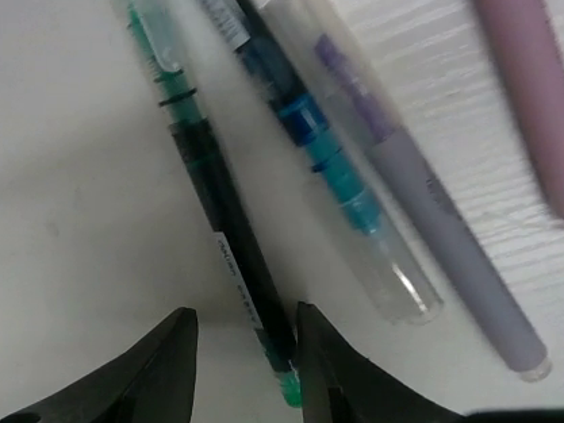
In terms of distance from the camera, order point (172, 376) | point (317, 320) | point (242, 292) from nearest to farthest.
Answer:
point (172, 376) < point (317, 320) < point (242, 292)

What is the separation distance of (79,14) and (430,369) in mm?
134

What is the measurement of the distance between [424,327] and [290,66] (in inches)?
3.20

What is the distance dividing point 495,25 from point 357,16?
1.15 inches

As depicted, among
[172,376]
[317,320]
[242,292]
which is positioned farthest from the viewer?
[242,292]

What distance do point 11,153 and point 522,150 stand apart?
5.10 inches

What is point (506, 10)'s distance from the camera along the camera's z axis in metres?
0.12

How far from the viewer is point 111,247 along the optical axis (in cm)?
14.7

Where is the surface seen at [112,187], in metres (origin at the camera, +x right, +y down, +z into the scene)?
(-0.045, -0.006, 0.140)

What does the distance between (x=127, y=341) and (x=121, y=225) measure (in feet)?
0.12

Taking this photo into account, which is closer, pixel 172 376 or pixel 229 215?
pixel 172 376

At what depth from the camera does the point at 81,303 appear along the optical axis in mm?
154

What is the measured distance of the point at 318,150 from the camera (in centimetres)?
12.8

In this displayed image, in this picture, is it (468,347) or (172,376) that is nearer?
(172,376)

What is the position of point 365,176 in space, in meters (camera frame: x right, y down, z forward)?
(0.021, -0.009, 0.136)

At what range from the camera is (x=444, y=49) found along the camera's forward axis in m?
0.12

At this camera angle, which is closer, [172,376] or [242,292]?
[172,376]

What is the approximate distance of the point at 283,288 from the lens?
0.488 feet

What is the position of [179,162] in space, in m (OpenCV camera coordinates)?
(-0.026, -0.012, 0.137)

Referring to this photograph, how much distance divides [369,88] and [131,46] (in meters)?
0.06

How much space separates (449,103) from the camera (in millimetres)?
128

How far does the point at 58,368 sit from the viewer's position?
0.16m

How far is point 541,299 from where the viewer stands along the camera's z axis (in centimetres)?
14.6
